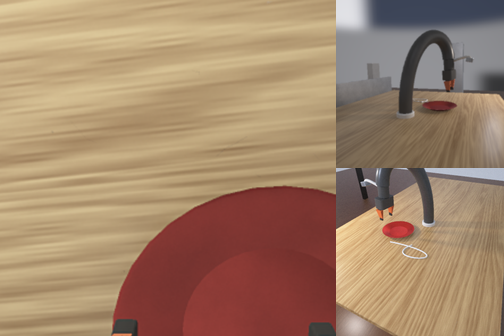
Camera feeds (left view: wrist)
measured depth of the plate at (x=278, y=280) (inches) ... 10.6
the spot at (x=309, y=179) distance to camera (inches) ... 10.3
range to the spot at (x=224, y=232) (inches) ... 10.2
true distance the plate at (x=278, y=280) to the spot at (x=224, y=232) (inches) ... 1.9
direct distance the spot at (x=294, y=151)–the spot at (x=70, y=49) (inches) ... 5.7
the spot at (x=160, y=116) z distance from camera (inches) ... 10.3
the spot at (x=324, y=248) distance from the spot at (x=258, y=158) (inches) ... 2.7
